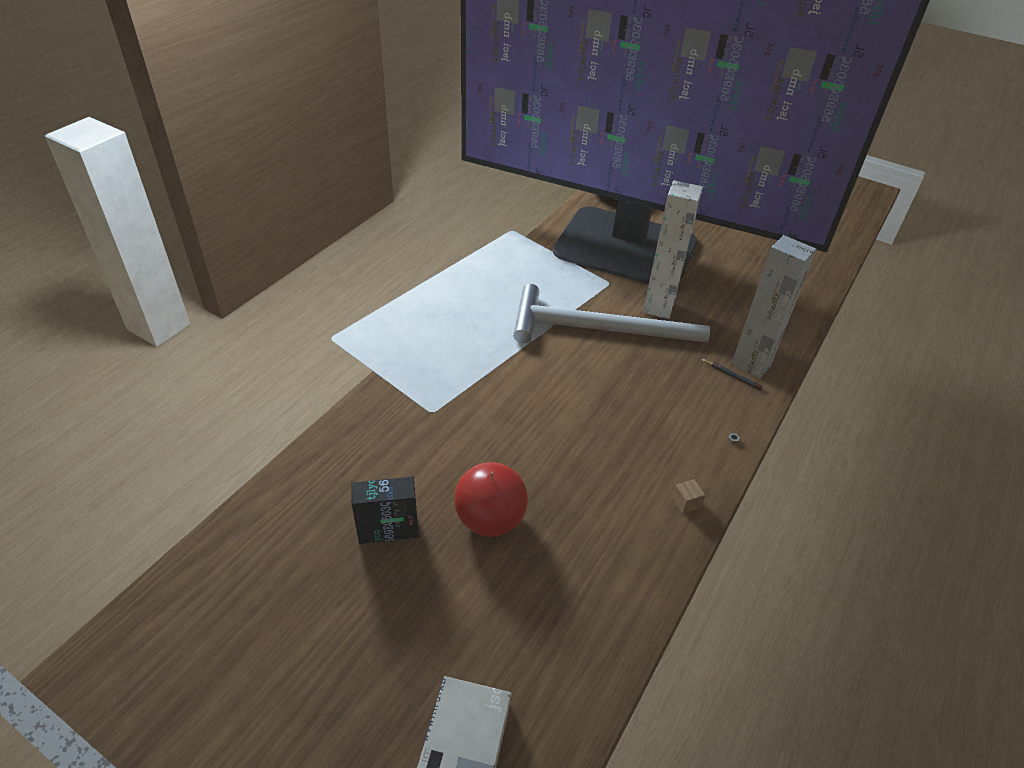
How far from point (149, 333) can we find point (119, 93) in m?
1.758

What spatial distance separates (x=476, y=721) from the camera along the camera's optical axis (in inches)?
27.20

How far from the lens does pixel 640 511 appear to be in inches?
35.40

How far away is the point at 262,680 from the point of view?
737 mm

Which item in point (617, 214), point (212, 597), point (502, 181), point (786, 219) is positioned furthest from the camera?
point (502, 181)

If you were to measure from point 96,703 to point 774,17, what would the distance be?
43.27 inches

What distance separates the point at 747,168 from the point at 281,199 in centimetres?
157.0

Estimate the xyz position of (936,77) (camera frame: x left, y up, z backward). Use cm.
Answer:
(-214.5, 154.9, -378.6)

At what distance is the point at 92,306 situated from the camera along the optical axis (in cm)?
227.3

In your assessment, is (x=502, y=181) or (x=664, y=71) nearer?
(x=664, y=71)

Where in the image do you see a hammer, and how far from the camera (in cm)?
[598, 321], 111.3 cm

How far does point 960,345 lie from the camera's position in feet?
7.590

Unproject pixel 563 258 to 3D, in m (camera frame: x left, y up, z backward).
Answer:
(-0.086, 0.209, -1.248)

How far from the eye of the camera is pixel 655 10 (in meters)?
1.018

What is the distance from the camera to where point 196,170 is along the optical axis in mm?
1953

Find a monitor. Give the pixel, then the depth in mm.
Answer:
[682,109], 1090 mm

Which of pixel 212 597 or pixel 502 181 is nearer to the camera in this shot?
pixel 212 597

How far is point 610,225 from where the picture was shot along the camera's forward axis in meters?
1.316

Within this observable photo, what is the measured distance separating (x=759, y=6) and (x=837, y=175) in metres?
0.258
